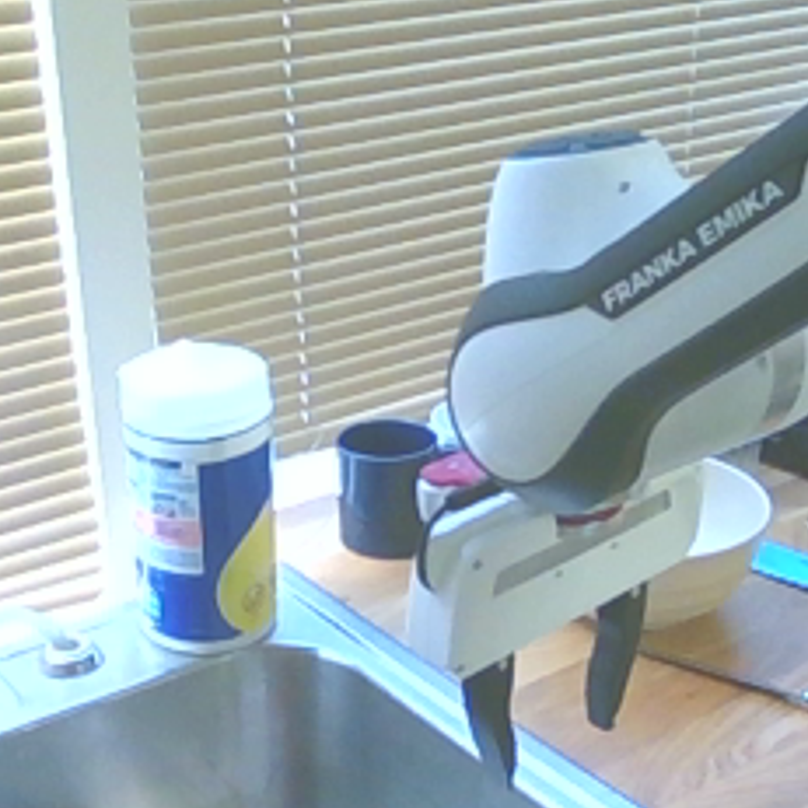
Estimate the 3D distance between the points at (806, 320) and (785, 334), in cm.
0.9
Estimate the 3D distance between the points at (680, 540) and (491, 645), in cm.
14.7
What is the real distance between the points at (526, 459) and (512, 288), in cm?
6.9
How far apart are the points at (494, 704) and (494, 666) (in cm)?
2.4
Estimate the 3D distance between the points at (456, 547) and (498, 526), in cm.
2.6
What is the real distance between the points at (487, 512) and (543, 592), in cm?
5.9
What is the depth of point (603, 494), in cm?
54.6
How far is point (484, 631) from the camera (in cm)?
69.8
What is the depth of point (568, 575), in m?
0.725
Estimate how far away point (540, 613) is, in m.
0.720
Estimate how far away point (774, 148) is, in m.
0.450
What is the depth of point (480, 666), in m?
0.720
